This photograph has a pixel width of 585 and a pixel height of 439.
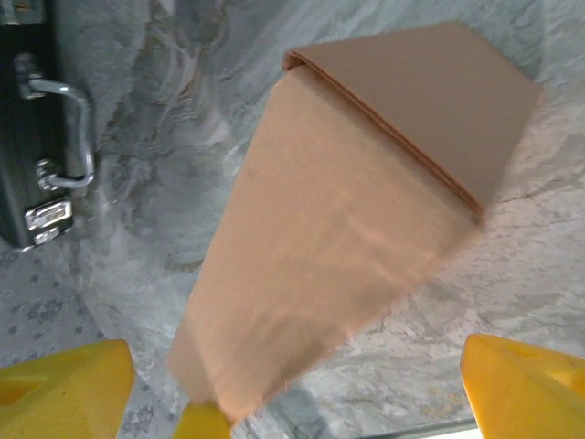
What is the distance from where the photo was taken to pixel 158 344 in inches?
17.34

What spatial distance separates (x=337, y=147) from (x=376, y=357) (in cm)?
20.2

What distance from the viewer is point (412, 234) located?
62mm

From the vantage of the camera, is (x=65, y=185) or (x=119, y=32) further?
(x=65, y=185)

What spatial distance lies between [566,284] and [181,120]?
0.22 metres

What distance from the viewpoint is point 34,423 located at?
0.06m

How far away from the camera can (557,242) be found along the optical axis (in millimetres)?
141

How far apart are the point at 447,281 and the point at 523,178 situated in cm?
6.2

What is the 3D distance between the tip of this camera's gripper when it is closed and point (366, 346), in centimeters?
15.2

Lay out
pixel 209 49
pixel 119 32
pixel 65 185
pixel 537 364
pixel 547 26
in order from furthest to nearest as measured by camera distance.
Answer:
pixel 65 185, pixel 119 32, pixel 209 49, pixel 547 26, pixel 537 364

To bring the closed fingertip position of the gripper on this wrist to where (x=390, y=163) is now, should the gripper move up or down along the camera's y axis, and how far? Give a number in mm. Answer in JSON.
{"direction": "up", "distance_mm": 45}

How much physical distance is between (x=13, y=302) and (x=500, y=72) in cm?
69.8

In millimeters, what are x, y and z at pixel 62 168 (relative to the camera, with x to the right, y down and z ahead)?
(-220, -49, 337)

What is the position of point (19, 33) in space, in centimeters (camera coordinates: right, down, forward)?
(-18.5, -12.6, 23.9)

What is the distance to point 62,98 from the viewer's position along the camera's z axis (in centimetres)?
30.0

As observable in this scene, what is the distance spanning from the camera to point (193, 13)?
18.8 cm

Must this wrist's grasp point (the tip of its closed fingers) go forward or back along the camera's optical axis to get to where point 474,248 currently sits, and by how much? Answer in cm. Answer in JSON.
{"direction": "forward", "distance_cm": 6.8}

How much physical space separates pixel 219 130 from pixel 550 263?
18.2cm

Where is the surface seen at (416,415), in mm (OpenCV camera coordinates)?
(81, 130, 235)

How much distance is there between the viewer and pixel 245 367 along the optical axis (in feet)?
0.37

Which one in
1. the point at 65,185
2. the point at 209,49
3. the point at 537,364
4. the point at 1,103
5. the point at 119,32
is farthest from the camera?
the point at 65,185

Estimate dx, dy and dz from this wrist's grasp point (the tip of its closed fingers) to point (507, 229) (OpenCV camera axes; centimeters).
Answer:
(8.9, -3.2, 5.6)

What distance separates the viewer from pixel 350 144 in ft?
0.20

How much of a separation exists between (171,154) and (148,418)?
47.9 centimetres

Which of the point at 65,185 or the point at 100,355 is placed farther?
the point at 65,185

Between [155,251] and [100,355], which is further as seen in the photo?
[155,251]

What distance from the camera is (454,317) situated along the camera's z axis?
184 mm
